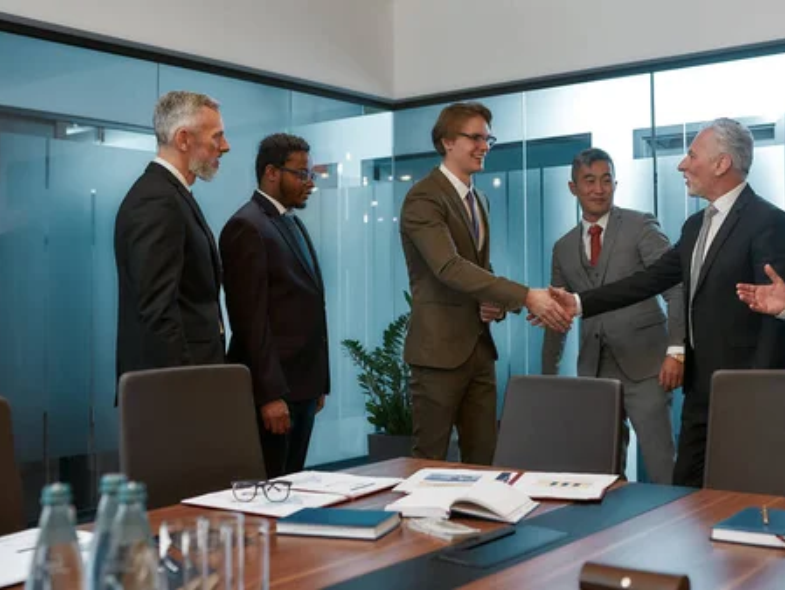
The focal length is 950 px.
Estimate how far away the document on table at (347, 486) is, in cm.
246.7
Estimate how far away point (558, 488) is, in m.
2.395
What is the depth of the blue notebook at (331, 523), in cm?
195.1
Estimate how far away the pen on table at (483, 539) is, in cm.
189.6
